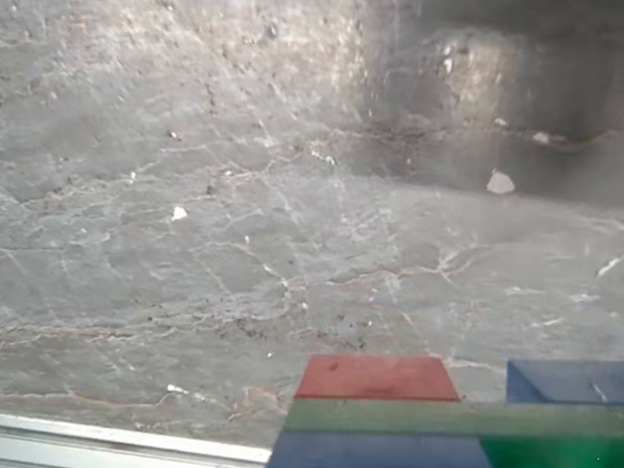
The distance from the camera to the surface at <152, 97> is 18 cm.
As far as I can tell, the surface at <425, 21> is 16 cm from the camera.
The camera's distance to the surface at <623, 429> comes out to 10 cm.
